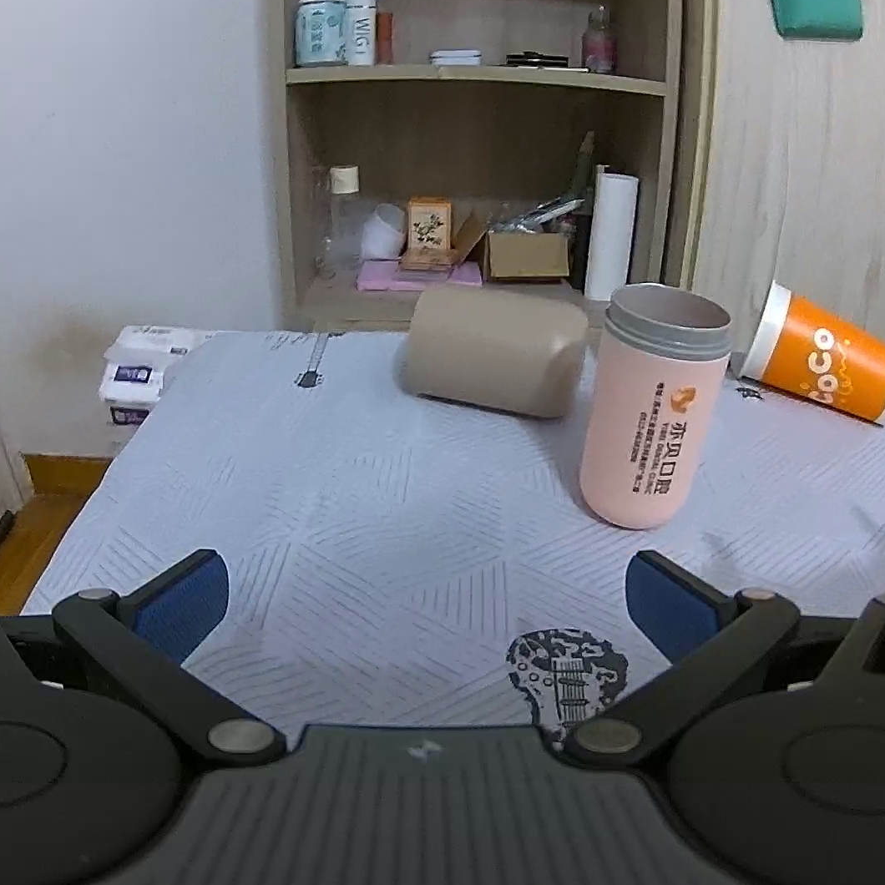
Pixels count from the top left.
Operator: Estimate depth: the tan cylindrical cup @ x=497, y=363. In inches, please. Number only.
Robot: 15.0
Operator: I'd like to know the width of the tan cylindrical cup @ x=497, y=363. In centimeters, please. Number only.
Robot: 7.8
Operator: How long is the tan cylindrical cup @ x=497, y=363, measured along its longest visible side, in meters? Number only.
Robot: 0.110
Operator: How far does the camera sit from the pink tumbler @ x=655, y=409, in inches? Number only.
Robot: 10.3
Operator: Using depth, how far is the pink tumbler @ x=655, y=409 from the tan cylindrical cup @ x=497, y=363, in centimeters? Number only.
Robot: 13.4
